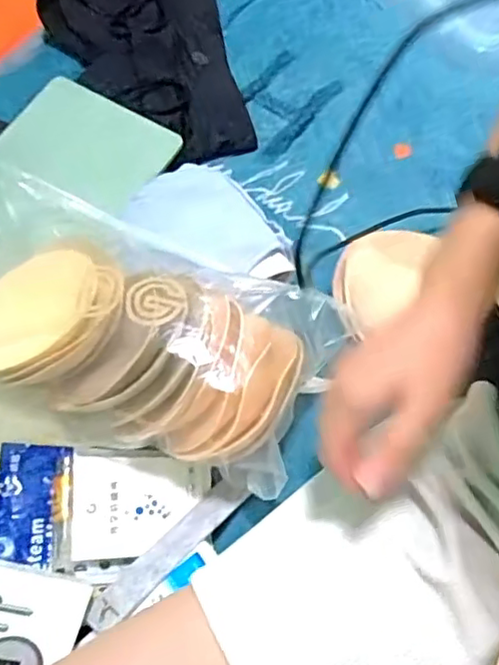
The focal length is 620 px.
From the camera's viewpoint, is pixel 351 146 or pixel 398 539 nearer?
pixel 398 539

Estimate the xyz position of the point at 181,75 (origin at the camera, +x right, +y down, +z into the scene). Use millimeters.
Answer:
(-74, -288, 730)

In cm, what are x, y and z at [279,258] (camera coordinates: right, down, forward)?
(2.8, -6.6, 56.7)

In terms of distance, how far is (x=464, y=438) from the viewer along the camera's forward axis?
398 millimetres

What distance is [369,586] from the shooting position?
36.7cm

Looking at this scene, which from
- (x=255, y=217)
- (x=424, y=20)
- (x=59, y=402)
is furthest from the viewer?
(x=424, y=20)

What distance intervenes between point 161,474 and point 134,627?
0.428 feet

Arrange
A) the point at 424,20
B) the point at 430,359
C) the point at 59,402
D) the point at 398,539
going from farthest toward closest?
the point at 424,20, the point at 59,402, the point at 398,539, the point at 430,359

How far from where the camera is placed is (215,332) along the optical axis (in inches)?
17.12

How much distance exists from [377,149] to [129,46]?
1.041ft

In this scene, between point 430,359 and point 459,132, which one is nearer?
point 430,359

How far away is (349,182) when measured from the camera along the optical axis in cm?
64.9

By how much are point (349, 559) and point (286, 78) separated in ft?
1.845

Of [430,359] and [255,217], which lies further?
[255,217]

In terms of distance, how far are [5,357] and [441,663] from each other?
353 mm

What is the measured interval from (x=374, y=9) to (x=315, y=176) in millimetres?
251

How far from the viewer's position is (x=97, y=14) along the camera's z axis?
76.5 centimetres

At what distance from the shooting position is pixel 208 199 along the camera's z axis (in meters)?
0.608

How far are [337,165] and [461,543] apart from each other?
430 mm

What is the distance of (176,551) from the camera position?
1.496ft

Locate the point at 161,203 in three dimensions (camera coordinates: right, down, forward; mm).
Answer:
(-80, -119, 596)

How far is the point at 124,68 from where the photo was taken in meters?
0.724

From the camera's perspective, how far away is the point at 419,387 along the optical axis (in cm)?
33.6
